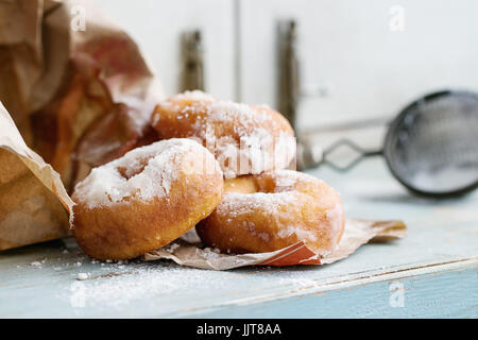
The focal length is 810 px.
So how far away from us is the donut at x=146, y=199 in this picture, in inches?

About 15.8 in.

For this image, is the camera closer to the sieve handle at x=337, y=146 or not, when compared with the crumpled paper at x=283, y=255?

No.

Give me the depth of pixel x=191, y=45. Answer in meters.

About 0.834 m.

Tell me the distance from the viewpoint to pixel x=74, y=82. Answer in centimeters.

About 51.7 cm.

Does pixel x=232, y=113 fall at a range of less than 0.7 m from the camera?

Yes.

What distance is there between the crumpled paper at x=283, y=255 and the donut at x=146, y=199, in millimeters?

About 73 mm.

